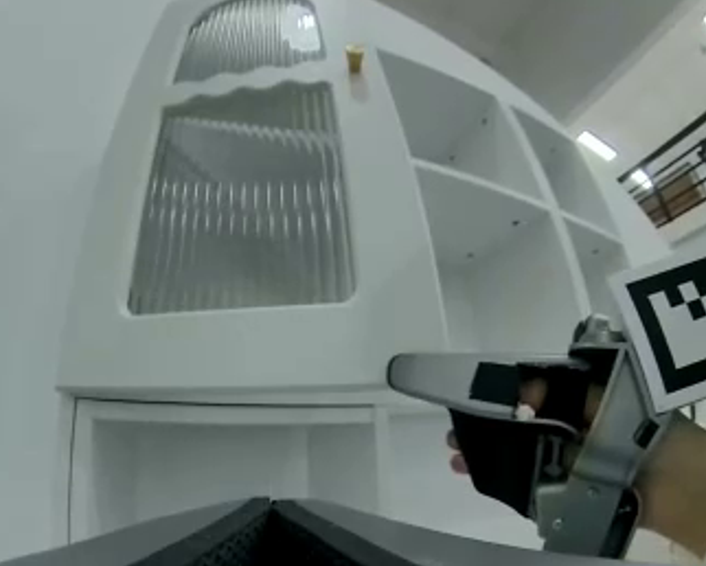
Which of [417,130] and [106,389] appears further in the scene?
[417,130]

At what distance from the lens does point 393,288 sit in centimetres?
24.3

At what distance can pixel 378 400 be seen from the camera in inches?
11.80

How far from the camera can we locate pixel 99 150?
1.735ft

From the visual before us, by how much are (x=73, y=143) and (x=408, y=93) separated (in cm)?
70.0

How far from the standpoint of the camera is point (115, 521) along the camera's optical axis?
0.704 ft

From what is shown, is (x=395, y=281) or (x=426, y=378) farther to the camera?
(x=395, y=281)

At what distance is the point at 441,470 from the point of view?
21.48 inches

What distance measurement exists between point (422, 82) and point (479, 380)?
0.686m

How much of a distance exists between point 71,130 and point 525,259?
0.945m

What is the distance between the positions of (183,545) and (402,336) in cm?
18.6

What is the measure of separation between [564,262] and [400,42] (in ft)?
3.662

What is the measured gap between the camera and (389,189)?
283mm

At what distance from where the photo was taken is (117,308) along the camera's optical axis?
0.220 metres

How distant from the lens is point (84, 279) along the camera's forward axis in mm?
219

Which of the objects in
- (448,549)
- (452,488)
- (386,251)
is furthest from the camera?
(452,488)

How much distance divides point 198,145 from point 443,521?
0.684 metres

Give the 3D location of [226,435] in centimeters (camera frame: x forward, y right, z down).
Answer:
(41.1, -17.2, 21.6)

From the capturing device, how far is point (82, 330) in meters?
0.201

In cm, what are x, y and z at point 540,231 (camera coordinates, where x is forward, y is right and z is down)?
(60.5, 34.2, -9.9)

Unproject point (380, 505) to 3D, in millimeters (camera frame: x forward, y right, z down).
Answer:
(263, 34, 197)

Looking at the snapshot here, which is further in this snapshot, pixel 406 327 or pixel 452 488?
pixel 452 488

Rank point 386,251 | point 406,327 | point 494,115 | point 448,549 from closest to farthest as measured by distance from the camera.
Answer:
point 448,549, point 406,327, point 386,251, point 494,115
